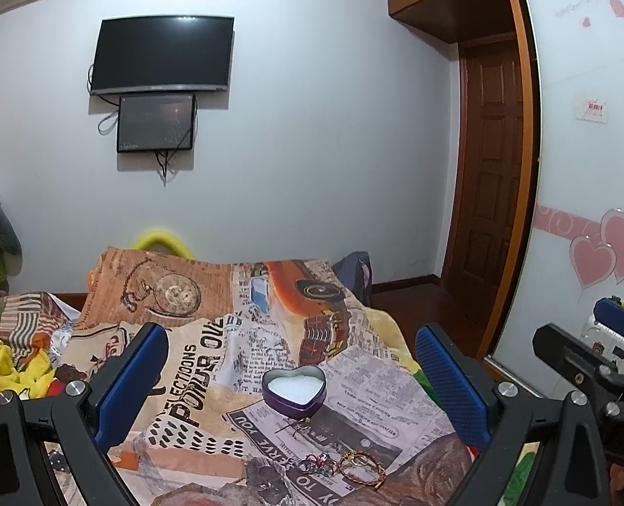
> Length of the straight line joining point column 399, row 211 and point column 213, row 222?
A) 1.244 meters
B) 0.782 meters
A
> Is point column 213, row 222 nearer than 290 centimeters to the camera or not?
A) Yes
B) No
A
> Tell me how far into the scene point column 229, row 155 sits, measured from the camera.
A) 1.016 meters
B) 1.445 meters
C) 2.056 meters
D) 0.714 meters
B
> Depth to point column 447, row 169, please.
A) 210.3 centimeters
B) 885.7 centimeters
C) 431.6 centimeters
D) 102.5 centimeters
A
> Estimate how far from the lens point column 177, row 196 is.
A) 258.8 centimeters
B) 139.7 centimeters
B
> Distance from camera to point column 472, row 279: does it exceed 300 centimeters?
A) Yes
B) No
B
